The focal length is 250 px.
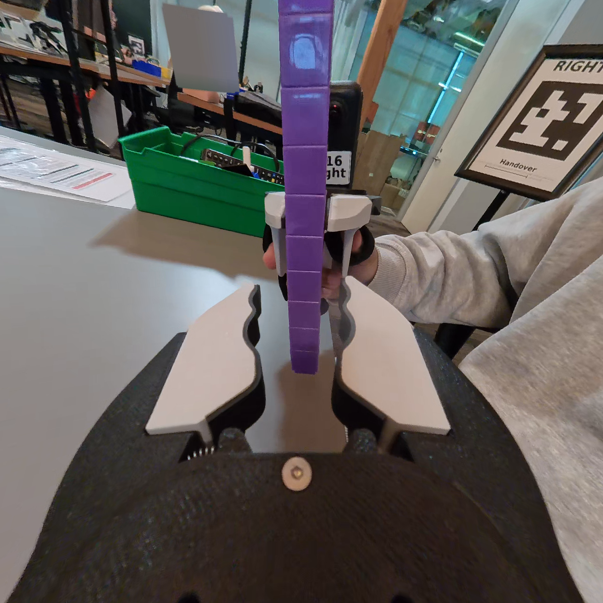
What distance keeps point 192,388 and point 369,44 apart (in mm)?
3059

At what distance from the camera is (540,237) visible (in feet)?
0.97

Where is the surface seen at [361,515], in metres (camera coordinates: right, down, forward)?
(0.011, 0.038, 0.045)

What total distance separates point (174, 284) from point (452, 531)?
1.076 ft

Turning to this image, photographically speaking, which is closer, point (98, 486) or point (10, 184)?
point (98, 486)

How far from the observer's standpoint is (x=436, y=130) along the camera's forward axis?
390.9 centimetres

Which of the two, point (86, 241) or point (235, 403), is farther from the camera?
point (86, 241)

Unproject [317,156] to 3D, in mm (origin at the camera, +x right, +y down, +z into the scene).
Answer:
(6, -56, 98)

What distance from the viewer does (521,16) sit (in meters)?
2.43

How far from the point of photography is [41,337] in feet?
0.69

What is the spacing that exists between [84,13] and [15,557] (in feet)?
4.98

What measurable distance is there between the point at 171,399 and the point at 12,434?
0.18 metres

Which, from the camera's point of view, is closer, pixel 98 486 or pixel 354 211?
pixel 98 486

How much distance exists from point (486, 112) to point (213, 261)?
358.8cm

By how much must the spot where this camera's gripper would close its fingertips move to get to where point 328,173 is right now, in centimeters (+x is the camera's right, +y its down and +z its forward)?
(2.8, -11.6, 10.5)

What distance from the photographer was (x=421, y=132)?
4.17 metres

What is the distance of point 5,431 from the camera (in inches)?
6.26

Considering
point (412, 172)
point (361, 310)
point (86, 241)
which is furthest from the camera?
point (412, 172)

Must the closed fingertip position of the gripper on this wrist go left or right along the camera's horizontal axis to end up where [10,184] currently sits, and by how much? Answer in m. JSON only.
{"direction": "left", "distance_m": 0.433}

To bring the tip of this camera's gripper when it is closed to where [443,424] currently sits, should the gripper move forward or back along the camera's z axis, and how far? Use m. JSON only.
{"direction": "back", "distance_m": 0.082}

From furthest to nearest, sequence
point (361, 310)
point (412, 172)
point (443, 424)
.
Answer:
point (412, 172), point (361, 310), point (443, 424)

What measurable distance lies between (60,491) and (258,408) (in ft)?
0.15

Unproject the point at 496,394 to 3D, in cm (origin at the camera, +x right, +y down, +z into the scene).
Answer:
(19.9, 9.5, 25.9)

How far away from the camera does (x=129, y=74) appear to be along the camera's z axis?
2728mm

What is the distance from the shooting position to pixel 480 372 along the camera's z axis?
0.28 meters

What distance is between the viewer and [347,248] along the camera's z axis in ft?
0.54

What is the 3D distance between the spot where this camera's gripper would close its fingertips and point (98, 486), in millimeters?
112
